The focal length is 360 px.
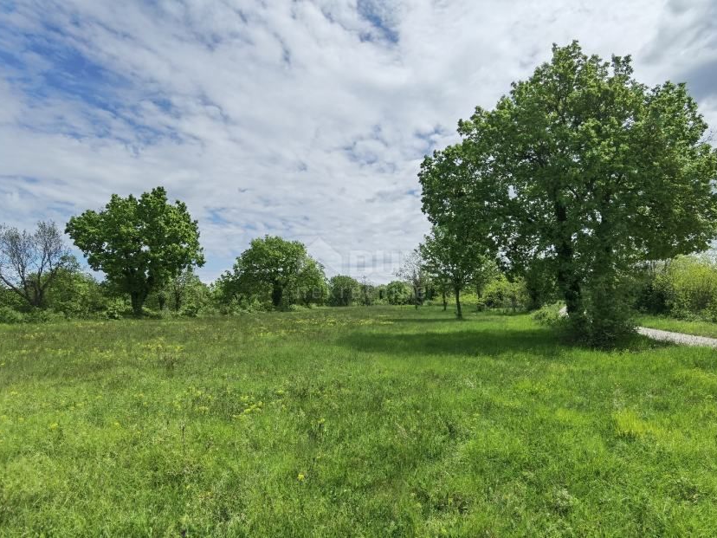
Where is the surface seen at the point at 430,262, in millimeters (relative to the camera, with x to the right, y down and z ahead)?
(8203, -665, 40683)

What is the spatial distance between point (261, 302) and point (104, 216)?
3220 centimetres

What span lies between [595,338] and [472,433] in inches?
461

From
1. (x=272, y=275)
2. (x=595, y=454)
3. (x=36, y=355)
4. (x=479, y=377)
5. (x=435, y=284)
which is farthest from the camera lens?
(x=272, y=275)

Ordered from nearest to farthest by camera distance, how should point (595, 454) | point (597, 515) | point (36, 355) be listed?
point (597, 515) < point (595, 454) < point (36, 355)

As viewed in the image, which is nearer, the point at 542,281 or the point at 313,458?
the point at 313,458

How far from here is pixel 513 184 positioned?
1864cm

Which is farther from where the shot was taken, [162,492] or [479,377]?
[479,377]

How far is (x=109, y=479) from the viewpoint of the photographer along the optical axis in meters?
5.38

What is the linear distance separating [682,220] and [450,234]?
10.7 meters

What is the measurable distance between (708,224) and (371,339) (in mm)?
17469

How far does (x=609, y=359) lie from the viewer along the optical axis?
12.5m

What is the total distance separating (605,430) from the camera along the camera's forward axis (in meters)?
6.83

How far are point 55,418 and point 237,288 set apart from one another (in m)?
68.4

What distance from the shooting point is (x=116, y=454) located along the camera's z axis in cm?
610

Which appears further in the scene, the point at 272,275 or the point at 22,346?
the point at 272,275

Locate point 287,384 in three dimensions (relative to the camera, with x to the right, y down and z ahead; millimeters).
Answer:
(-2120, 3422, 10665)

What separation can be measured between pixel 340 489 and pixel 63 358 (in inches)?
600

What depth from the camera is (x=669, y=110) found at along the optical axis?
16.2 m

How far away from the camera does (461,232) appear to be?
20.1 m

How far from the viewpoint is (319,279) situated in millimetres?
76884

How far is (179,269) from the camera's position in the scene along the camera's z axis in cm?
4619

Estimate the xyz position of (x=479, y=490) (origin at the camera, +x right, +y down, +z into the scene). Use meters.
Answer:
(1.72, 3.16, 5.09)
